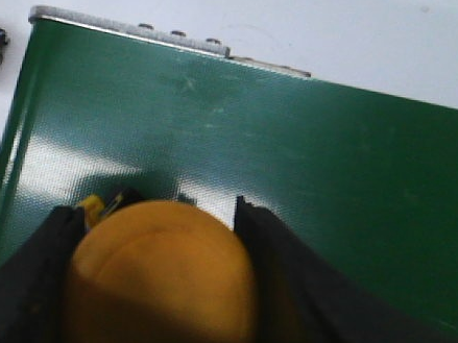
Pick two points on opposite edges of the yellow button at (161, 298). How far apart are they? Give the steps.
True span ≈ 3.8 cm
Opposite edges: (64, 298), (257, 298)
Apparent span = 257 - 64 = 193 px
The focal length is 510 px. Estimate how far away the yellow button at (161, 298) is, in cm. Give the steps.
Distance from the camera = focal length × true span / apparent span = 510 × 3.8 / 193 = 10.0 cm
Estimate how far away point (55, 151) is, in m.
0.193
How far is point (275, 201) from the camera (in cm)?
19.2
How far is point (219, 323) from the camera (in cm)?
9.8
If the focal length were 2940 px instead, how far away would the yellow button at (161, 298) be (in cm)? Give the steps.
Distance from the camera = focal length × true span / apparent span = 2940 × 3.8 / 193 = 57.9 cm
